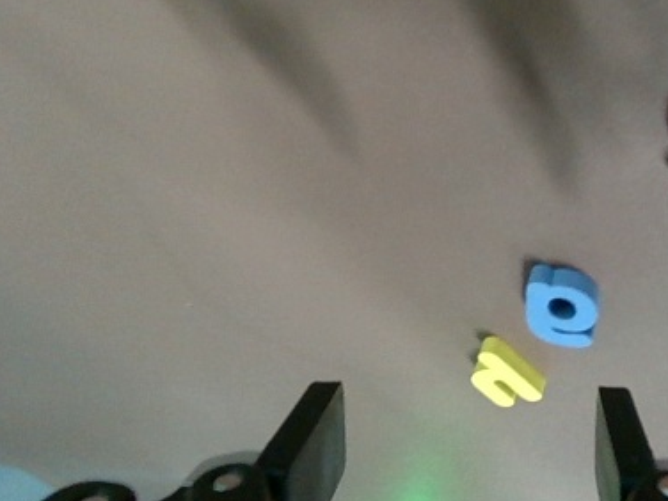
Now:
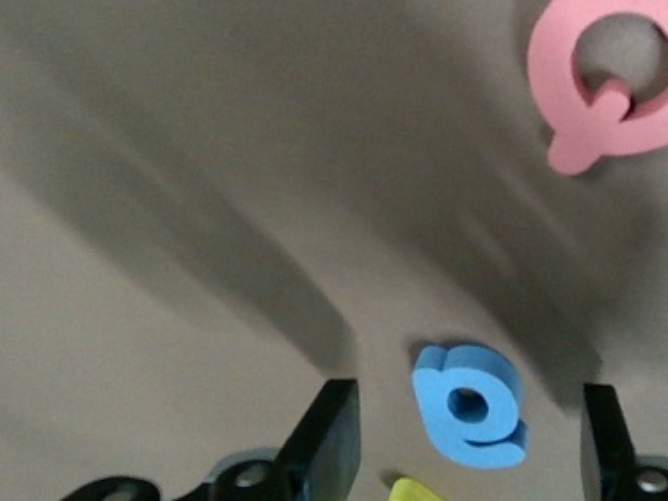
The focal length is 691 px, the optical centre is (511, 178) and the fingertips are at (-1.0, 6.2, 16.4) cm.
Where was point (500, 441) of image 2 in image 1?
[577, 332]
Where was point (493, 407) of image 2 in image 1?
[579, 313]
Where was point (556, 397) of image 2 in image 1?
[628, 315]
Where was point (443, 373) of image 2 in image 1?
[550, 288]
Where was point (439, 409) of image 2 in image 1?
[541, 307]
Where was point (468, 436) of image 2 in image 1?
[555, 325]
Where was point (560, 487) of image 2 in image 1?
[608, 363]
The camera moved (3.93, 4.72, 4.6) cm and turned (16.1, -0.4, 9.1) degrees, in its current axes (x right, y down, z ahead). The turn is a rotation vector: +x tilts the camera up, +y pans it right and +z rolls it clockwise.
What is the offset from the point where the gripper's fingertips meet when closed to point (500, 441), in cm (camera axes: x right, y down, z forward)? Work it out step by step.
Match in image 1: (577, 332)
Lens distortion: small
Corrected for the turn = (577, 332) rotated by (-16.1, 0.4, -9.1) degrees = (632, 540)
Disparity in x = 632 - 500 = 132 px
Pixels from centre = 632 - 511 = 121 px
Depth = (focal length * move right - pixels from centre * move ahead) / disparity = (691 * 3.93 - 121 * 4.6) / 132 = (2715.63 - 556.6) / 132 = 2159.03 / 132 = 16.4 cm
Right of the camera = (x - centre x) * depth / focal length = (500 - 511) * 16.4 / 691 = -0.3 cm
Down from the camera = (y - centre y) * depth / focal length = (441 - 178) * 16.4 / 691 = 6.2 cm
From the fingertips = (right, down, depth) - fingertips = (-0.3, 6.2, 16.4) - (-1.0, 6.2, 16.4) = (0.7, 0.0, 0.0) cm
Between the fingers? yes
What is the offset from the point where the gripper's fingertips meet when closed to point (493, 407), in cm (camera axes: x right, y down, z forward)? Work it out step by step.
Match in image 1: (579, 313)
Lens distortion: small
Corrected for the turn = (579, 313) rotated by (-16.1, 0.4, -9.1) degrees = (630, 517)
Disparity in x = 630 - 493 = 137 px
Pixels from centre = 630 - 511 = 119 px
Depth = (focal length * move right - pixels from centre * move ahead) / disparity = (691 * 3.93 - 119 * 4.6) / 137 = (2715.63 - 547.4) / 137 = 2168.23 / 137 = 15.8 cm
Right of the camera = (x - centre x) * depth / focal length = (493 - 511) * 15.8 / 691 = -0.4 cm
Down from the camera = (y - centre y) * depth / focal length = (407 - 178) * 15.8 / 691 = 5.2 cm
From the fingertips = (right, down, depth) - fingertips = (-0.4, 5.2, 15.8) - (-1.0, 6.2, 16.4) = (0.6, -1.0, -0.6) cm
Between the fingers? yes
